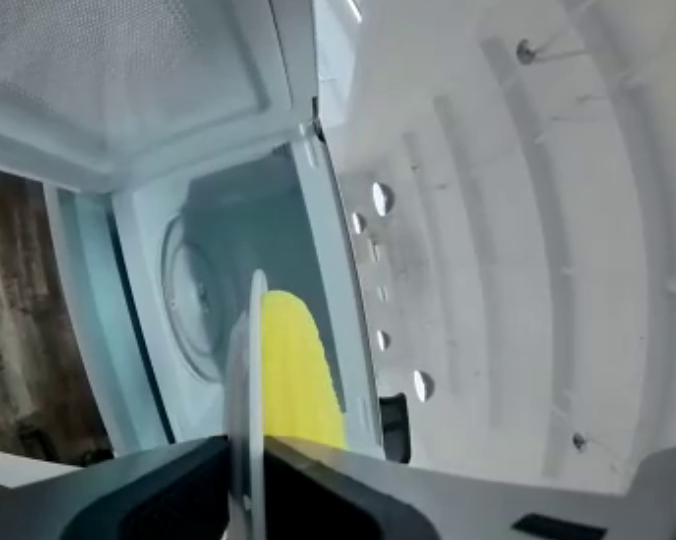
Question: From this vantage point, how far off is the spot at <114, 336>?
Answer: Around 24.2 cm

Question: Please determine whether the spot at <77, 429> is closer to the camera than the spot at <250, 464>.
Answer: No

Question: Of the spot at <246, 277> and the spot at <327, 466>, is the latter farther from the camera?
Answer: No

Question: How far off is the spot at <83, 446> from whoever took this picture?
Answer: Around 69.1 cm

Question: Depth reading at the spot at <219, 448>?
Answer: Around 8.6 cm

Question: how far between the spot at <77, 429> and the spot at <219, 448>
Answer: Around 116.8 cm

